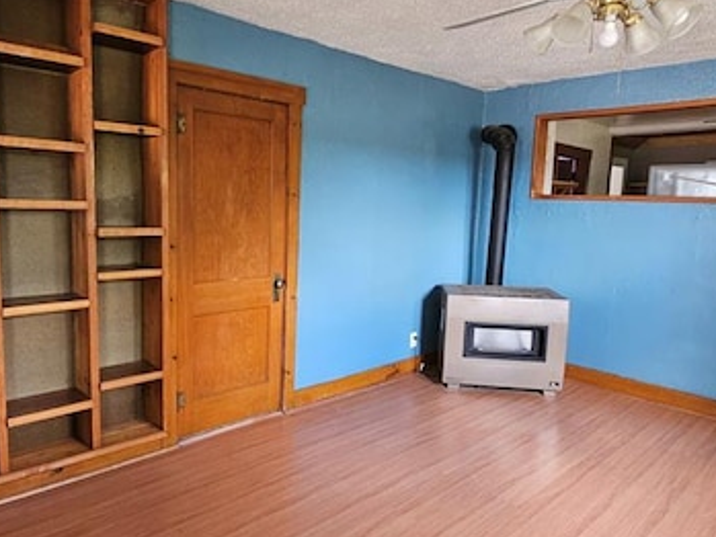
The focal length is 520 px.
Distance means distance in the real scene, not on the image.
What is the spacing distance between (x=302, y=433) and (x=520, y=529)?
1276mm

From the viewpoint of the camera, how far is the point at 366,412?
3.46 m

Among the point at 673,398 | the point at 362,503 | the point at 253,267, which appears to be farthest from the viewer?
the point at 673,398

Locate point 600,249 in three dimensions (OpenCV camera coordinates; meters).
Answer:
(1.82, -0.15, 4.25)

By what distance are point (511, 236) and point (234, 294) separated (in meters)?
2.67

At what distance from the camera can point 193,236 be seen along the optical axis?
2809 mm

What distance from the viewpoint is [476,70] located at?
3.92m

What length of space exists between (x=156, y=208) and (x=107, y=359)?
85 cm

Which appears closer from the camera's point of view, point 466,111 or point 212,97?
point 212,97

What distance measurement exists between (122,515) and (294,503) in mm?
749

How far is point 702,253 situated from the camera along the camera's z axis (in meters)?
3.81

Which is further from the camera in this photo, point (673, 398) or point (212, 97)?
point (673, 398)

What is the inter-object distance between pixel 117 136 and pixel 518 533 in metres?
2.58

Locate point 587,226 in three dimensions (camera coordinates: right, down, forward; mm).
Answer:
(1753, -329, 4296)

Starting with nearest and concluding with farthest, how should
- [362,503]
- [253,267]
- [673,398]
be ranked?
[362,503] → [253,267] → [673,398]

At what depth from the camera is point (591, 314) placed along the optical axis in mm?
4314

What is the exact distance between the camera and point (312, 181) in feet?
10.9

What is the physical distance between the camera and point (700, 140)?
6849 millimetres

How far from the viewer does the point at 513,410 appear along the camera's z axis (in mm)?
3661

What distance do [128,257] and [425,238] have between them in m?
2.39

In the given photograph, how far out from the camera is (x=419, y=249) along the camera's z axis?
4242 mm

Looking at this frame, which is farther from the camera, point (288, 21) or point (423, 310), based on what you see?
point (423, 310)

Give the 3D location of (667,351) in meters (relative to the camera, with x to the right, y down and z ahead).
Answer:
(2.15, 0.58, 3.98)
